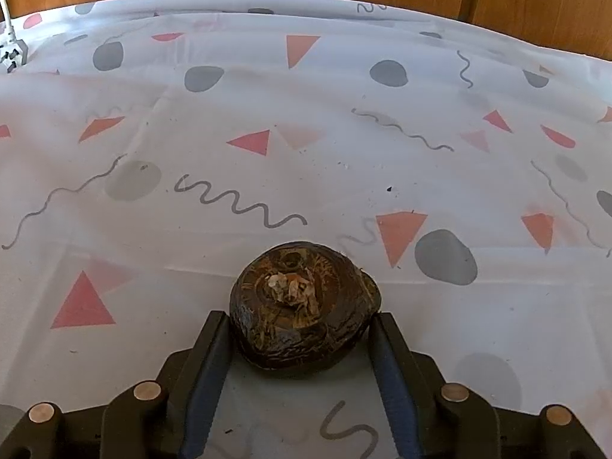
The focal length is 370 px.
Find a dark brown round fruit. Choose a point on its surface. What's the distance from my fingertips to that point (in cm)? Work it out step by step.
Where the fingertips would meet: pixel (302, 323), depth ≈ 12.9 cm
Dark brown round fruit: pixel (302, 312), depth ≈ 10.3 cm
Ahead = object depth − fingertip depth = 10.3 − 12.9 = -2.6 cm
Right of the fingertips ≈ 0.0 cm
Down from the fingertips ≈ -1.1 cm
Straight-line distance = √(ahead² + right² + down²) = √((-2.6)² + 0.0² + (-1.1)²) = 2.8 cm
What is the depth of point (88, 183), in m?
0.168
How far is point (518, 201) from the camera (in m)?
0.180
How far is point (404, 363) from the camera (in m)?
0.087
